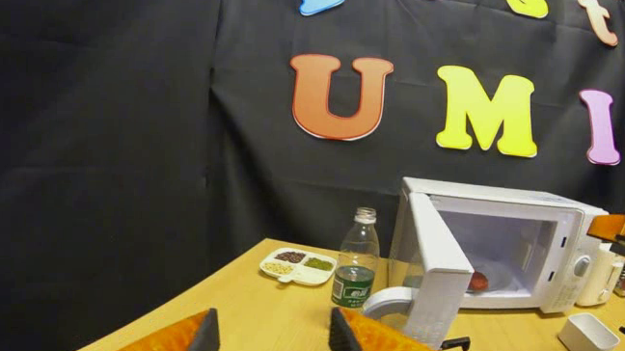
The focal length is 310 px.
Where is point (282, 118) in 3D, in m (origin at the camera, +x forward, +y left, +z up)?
(0.888, 0.088, 0.192)

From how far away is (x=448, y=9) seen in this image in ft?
2.662

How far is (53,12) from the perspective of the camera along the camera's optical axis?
1.282 feet

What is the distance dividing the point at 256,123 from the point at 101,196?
1.621ft

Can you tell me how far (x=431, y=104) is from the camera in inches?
33.10

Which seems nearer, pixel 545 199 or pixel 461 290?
pixel 461 290

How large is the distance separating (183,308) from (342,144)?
0.643 metres

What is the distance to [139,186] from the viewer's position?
0.678m

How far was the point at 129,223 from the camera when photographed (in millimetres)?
661

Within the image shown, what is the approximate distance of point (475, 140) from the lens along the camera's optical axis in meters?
0.818

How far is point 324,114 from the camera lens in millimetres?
876

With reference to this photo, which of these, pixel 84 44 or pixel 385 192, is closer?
pixel 84 44

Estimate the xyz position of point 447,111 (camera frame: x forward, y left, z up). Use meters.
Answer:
(0.833, -0.400, 0.213)

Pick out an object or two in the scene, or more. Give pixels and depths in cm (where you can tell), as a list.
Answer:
- clear bottle (355, 270)
- small white tray (586, 337)
- divided snack dish (299, 267): 61.2 cm
- red food (477, 281): 48.2 cm
- white microwave (519, 236)

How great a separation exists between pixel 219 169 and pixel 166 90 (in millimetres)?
320

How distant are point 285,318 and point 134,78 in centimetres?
68.3

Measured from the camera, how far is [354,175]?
87.1 cm

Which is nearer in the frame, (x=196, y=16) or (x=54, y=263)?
(x=54, y=263)
